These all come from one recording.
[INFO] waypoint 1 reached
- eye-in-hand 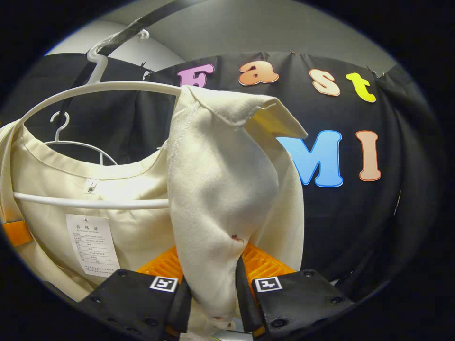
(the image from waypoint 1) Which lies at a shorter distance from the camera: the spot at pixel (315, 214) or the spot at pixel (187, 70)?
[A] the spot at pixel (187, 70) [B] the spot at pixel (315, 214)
[B] the spot at pixel (315, 214)
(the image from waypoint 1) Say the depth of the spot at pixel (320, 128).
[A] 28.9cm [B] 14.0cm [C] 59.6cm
[C] 59.6cm
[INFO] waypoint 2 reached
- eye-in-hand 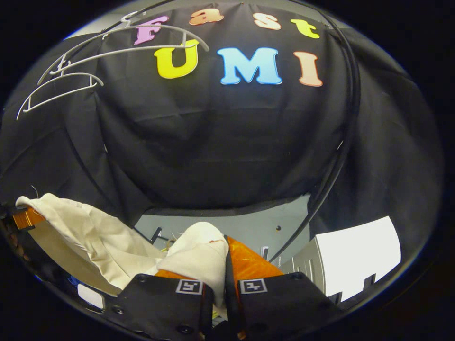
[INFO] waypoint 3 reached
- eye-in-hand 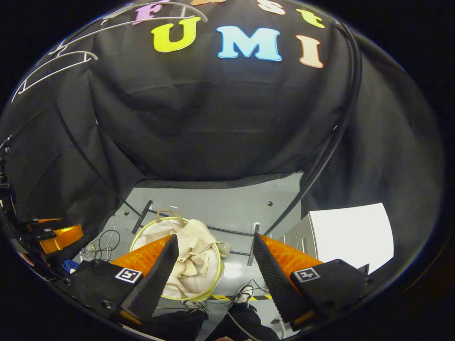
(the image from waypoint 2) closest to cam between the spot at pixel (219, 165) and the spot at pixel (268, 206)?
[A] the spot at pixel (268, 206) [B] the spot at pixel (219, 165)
[B] the spot at pixel (219, 165)
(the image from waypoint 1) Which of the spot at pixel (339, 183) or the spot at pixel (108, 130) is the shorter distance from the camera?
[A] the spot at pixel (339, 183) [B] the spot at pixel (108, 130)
[A] the spot at pixel (339, 183)
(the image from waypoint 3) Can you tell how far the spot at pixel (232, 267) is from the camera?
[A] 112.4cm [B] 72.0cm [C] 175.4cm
[B] 72.0cm
